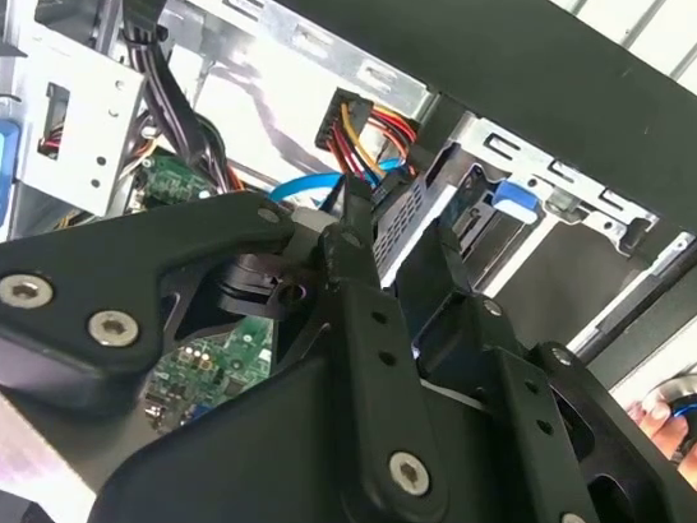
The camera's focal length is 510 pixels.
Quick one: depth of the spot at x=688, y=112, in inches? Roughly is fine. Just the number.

6

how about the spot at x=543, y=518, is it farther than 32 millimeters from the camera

Yes

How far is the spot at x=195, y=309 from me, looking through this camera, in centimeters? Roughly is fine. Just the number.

11

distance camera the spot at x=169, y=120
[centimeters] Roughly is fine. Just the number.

22

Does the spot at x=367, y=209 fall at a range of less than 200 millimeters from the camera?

Yes

